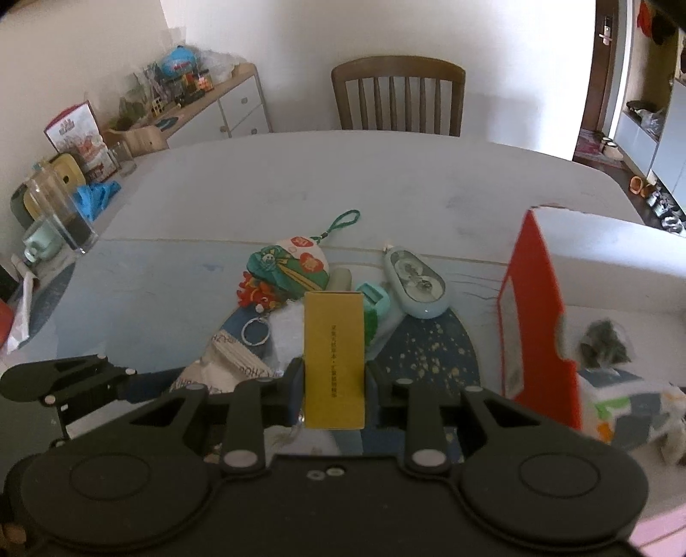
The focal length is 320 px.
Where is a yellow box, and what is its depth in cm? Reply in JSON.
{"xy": [333, 355], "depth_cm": 14.2}
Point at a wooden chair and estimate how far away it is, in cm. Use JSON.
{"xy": [398, 67], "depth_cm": 86.2}
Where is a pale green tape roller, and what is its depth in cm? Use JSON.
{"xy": [416, 287], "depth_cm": 28.5}
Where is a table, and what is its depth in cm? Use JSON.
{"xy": [343, 171], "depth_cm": 44.6}
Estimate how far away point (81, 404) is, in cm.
13.2
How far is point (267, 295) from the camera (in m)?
0.306
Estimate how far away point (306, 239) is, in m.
0.313
